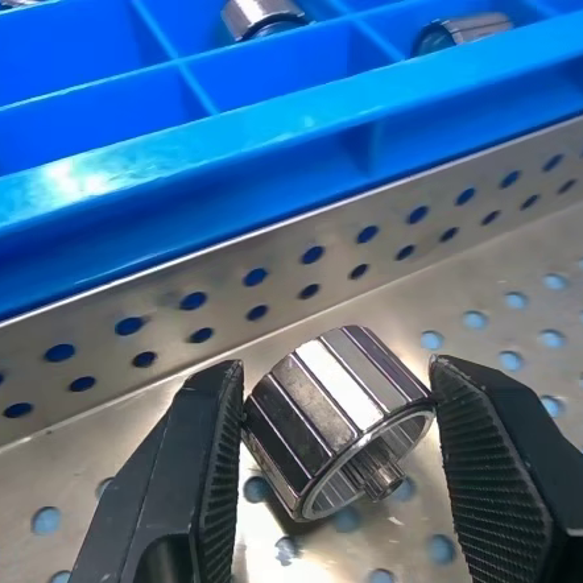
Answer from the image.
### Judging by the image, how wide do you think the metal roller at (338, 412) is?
About 3.2 centimeters

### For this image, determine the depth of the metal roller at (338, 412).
About 8.9 centimeters

